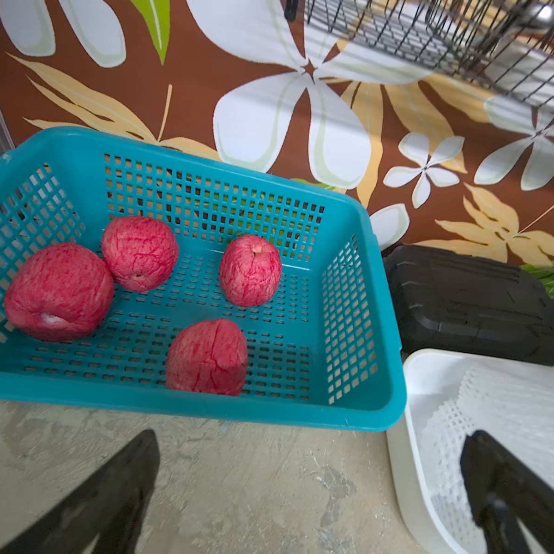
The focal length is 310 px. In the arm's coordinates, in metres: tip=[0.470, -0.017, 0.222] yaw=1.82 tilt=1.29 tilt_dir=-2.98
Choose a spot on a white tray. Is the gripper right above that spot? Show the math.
White tray: at (433, 368)
Spot straight below the gripper: (236, 550)
Gap right in the image ≈ 0.176 m
Gap up in the image ≈ 0.138 m
Image right, in the arm's axes = (cos(yaw), sin(yaw)) = (cos(1.82), sin(1.82)) = (-0.247, 0.969)
Image up, in the arm's axes = (-sin(yaw), cos(yaw)) = (-0.969, -0.247)
Move = gap right · image right + gap up · image up = 0.176 · (-0.247, 0.969) + 0.138 · (-0.969, -0.247) = (-0.177, 0.136) m
Target = tip + move = (0.470, -0.017) + (-0.177, 0.136) = (0.293, 0.119) m
Distance to move = √((-0.177)² + 0.136²) = 0.223 m
Lined up (within 0.02 m)? 0.223 ≥ 0.02, so no
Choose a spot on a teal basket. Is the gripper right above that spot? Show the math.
Teal basket: at (80, 177)
Spot straight below the gripper: (236, 550)
Gap right in the image ≈ -0.223 m
Gap up in the image ≈ 0.275 m
Image right, in the arm's axes = (cos(yaw), sin(yaw)) = (cos(1.82), sin(1.82)) = (-0.247, 0.969)
Image up, in the arm's axes = (-sin(yaw), cos(yaw)) = (-0.969, -0.247)
Move = gap right · image right + gap up · image up = -0.223 · (-0.247, 0.969) + 0.275 · (-0.969, -0.247) = (-0.211, -0.284) m
Target = tip + move = (0.470, -0.017) + (-0.211, -0.284) = (0.259, -0.301) m
Distance to move = √((-0.211)² + (-0.284)²) = 0.354 m
Lined up (within 0.02 m)? 0.354 ≥ 0.02, so no
